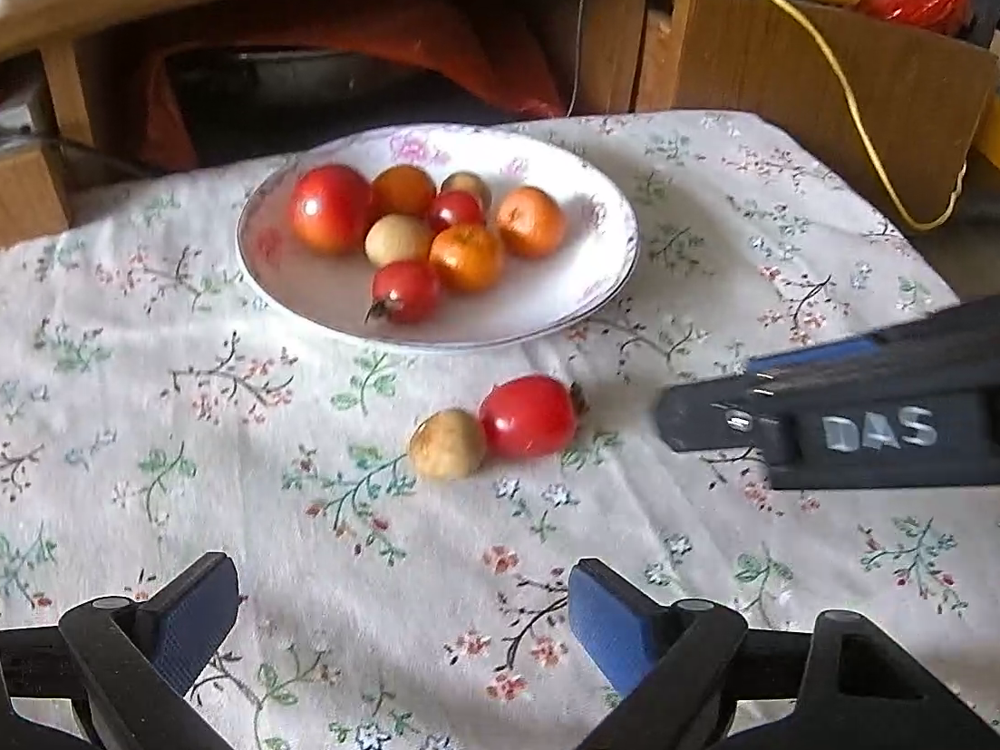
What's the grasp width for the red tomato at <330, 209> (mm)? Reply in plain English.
Close to 38 mm.
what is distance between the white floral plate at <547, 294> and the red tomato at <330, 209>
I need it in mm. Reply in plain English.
That's roughly 105 mm.
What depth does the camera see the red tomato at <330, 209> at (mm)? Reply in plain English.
Roughly 296 mm from the viewpoint.
